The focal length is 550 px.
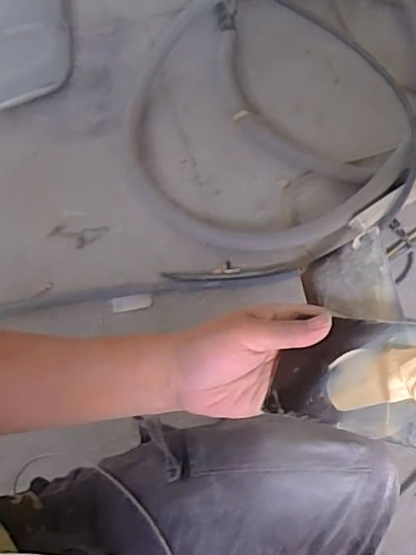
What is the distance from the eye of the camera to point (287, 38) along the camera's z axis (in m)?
1.163

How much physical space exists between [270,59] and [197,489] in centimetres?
92.8

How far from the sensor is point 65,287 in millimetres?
1021

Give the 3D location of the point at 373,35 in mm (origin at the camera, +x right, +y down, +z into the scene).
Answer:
(356, -507, 1142)

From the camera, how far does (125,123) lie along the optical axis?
118.9 cm

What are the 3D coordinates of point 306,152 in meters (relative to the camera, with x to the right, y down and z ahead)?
(0.194, -0.237, 1.047)

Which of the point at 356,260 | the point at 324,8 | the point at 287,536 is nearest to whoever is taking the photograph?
the point at 356,260

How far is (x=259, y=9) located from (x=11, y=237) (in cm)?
68.3

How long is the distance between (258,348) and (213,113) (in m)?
0.805

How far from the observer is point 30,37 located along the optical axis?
1.301 meters

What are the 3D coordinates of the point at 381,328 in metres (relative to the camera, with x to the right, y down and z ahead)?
(0.114, 0.033, 0.341)

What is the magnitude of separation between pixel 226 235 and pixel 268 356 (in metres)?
0.597

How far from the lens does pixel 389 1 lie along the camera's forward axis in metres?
1.186

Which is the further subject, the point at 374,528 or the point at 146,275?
the point at 146,275

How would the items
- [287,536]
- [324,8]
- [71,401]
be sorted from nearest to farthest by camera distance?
[71,401], [287,536], [324,8]

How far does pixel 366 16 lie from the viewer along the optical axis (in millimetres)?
1174

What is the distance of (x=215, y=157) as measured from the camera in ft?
3.569

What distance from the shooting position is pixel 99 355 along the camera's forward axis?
17.09 inches

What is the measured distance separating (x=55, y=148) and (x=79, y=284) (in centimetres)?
32.9

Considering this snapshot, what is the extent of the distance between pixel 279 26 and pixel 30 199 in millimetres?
613

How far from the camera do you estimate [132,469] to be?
0.563 m

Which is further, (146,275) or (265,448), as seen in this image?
(146,275)
